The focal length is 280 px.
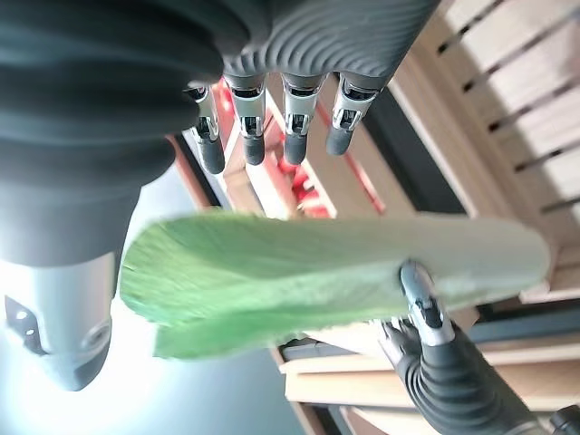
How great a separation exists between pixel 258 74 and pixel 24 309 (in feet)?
0.295

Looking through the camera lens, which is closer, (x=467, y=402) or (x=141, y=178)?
(x=141, y=178)

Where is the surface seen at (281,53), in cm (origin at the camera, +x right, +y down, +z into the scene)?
(0.1, -4.5, 7.3)

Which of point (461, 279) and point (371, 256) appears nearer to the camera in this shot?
point (371, 256)

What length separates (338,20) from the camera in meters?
0.064

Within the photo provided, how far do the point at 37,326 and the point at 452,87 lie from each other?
0.586 meters

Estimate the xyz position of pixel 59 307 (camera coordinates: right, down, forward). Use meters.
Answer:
(-0.049, 0.017, 0.066)

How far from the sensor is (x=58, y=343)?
0.072 metres

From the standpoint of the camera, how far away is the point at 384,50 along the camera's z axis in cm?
7.4

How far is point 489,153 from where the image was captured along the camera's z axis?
18.62 inches

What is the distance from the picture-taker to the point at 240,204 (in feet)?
2.289

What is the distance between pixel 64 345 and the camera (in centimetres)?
7.3

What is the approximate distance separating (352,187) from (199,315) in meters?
0.329

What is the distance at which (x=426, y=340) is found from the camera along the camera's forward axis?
0.242 metres

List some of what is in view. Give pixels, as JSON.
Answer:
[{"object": "leaf", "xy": [308, 272]}]

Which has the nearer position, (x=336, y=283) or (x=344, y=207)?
(x=336, y=283)

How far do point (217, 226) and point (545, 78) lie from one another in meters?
0.543

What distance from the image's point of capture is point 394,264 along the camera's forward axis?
16.6 cm
